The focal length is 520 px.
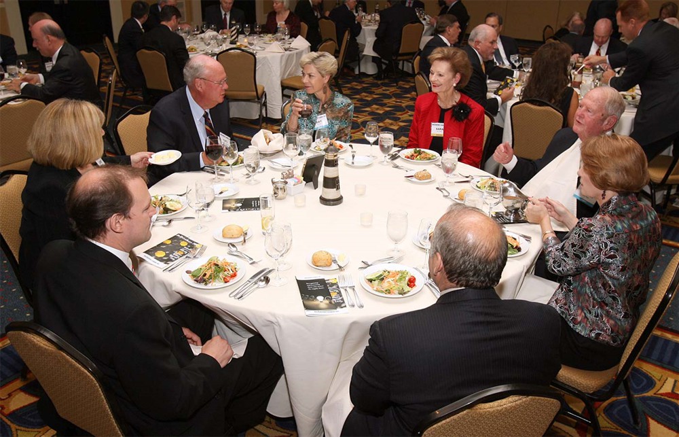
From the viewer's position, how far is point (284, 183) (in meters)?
2.76

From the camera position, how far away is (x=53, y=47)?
17.5ft

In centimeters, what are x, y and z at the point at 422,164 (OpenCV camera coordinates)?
(53, -34, 326)

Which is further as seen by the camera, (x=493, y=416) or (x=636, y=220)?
(x=636, y=220)

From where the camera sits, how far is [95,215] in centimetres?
175

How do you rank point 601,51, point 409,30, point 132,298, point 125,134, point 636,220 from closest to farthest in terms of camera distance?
1. point 132,298
2. point 636,220
3. point 125,134
4. point 601,51
5. point 409,30

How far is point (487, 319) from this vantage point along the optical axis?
1.45m

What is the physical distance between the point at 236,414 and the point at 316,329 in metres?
0.67

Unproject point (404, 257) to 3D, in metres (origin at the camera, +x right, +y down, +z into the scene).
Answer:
(0.28, 0.17, 2.24)

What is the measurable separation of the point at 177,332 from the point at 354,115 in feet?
17.8

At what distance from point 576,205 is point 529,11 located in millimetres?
12170

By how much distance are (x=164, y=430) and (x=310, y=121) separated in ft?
8.42

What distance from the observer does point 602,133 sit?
3018mm

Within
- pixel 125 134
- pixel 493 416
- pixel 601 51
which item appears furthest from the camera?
pixel 601 51

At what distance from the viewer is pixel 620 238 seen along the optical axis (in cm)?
204

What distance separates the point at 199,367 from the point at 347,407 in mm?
566

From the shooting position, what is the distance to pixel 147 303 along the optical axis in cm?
164

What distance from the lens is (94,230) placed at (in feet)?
5.82

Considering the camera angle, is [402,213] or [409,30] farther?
[409,30]

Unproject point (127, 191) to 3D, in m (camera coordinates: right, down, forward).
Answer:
(-0.74, -0.09, 1.80)

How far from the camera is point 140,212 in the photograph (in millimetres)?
1850

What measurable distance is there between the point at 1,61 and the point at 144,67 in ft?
5.91
